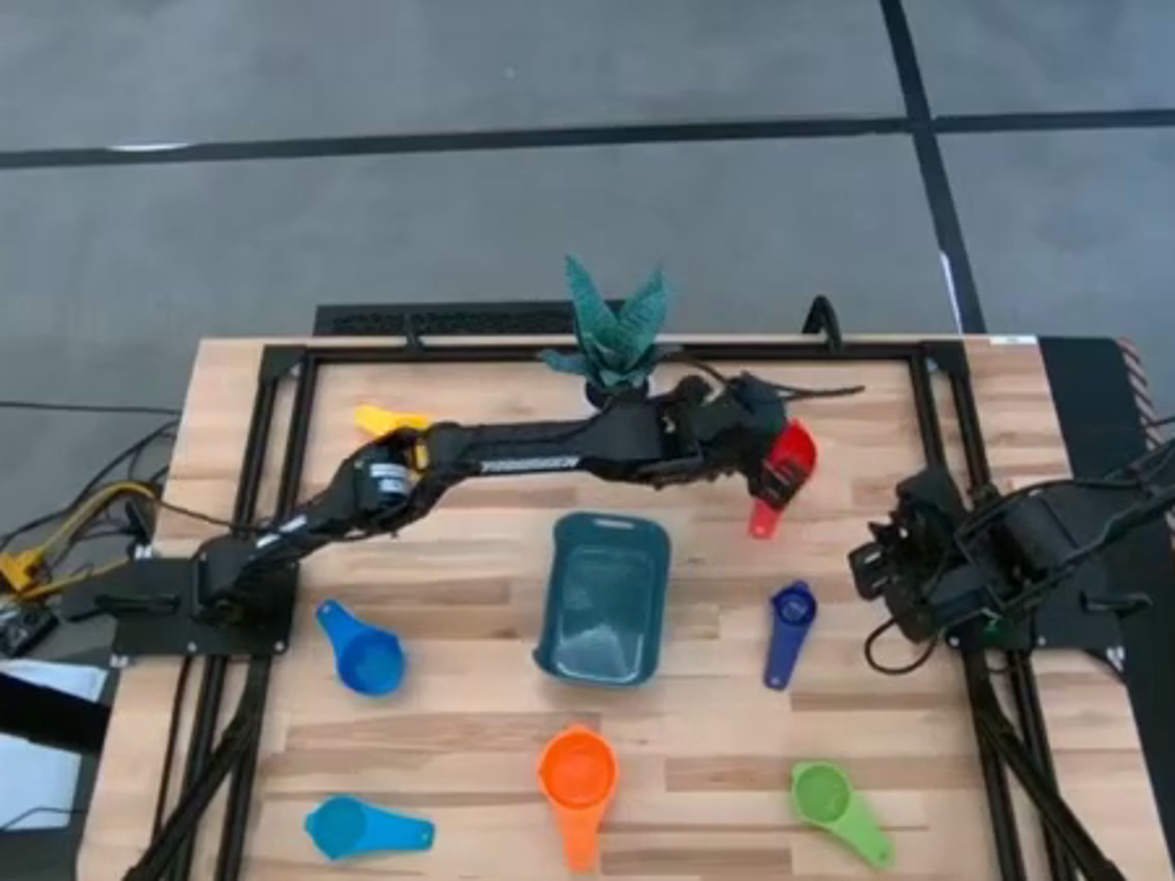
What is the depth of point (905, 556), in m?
0.845
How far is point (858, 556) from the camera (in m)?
0.830
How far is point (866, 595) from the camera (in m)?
0.840
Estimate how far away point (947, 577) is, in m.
0.736
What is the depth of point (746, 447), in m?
0.803
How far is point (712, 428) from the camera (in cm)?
79.8
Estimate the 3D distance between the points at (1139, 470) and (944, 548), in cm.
17.6
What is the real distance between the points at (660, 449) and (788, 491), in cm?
18.2
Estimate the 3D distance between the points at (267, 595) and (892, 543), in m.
0.680
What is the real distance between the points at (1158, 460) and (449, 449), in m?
0.610
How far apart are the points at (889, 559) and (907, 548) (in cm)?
3.3
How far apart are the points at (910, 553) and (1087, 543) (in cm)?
19.0
